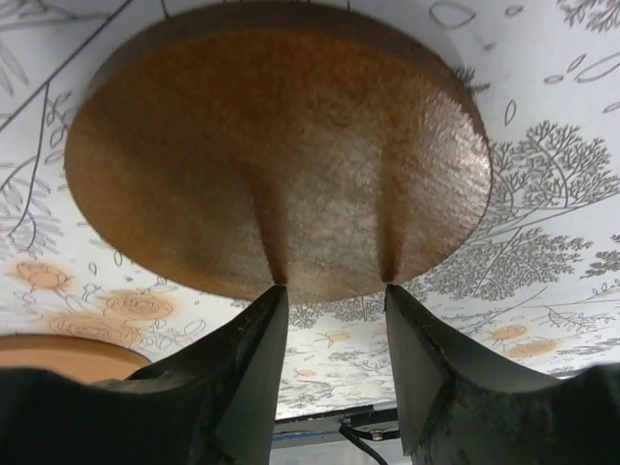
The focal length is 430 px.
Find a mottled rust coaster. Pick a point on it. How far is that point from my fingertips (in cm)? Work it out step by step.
Where the fingertips would meet: at (336, 292), depth ≈ 14.9 cm
Mottled rust coaster: at (278, 161), depth ≈ 9.8 cm
Ahead = object depth - fingertip depth = 9.8 - 14.9 = -5.1 cm
Right of the fingertips ≈ -1.3 cm
Down from the fingertips ≈ -3.7 cm
Total distance = √(ahead² + right² + down²) = √((-5.1)² + (-1.3)² + (-3.7)²) = 6.4 cm
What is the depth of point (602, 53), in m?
0.09
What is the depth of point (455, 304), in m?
0.20
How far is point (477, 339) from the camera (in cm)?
23.8
